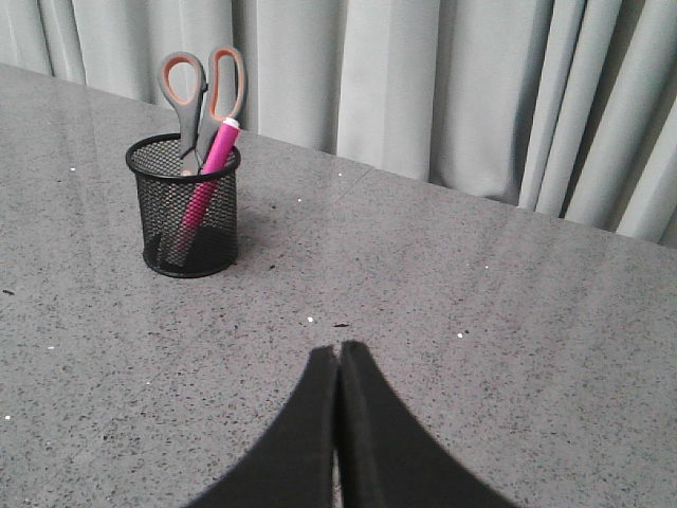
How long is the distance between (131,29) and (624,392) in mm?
733

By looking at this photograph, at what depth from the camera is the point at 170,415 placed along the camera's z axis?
325mm

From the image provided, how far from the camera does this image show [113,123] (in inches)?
27.18

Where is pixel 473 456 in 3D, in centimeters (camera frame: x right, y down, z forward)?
(8.1, 13.3, 32.4)

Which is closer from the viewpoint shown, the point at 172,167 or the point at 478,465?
the point at 478,465

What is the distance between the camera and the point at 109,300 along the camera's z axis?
0.405 m

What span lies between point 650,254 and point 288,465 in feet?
1.948

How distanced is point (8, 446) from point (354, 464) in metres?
0.307

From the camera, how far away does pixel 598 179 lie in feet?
2.004

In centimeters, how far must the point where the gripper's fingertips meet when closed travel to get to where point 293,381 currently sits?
25.3

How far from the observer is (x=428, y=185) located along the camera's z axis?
2.097ft

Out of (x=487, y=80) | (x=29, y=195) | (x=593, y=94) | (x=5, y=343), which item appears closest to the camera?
(x=5, y=343)

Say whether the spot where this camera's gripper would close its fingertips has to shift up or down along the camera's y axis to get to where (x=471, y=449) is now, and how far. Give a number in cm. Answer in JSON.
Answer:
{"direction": "down", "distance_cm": 9.8}

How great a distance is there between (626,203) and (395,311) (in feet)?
1.189

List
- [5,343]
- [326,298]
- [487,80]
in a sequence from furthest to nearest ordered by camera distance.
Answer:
[487,80]
[326,298]
[5,343]

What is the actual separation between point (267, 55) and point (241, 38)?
59 mm

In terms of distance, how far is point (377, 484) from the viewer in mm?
64

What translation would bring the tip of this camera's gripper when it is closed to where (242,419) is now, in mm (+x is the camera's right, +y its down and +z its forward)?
(-64, 80, 211)

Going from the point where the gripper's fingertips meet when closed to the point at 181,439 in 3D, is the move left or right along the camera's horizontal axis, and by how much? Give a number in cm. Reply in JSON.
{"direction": "left", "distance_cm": 9.7}

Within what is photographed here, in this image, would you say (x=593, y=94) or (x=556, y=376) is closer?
(x=556, y=376)

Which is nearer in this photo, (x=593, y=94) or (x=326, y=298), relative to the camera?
(x=326, y=298)

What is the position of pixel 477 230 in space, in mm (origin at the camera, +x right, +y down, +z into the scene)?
(147, -13, 564)

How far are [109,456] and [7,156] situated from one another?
0.434 meters

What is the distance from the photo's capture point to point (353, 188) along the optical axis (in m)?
0.613

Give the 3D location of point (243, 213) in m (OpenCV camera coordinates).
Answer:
(-0.103, -0.031, 0.541)

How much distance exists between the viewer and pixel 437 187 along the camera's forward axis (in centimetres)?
63.9

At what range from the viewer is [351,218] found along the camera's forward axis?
1.823 feet
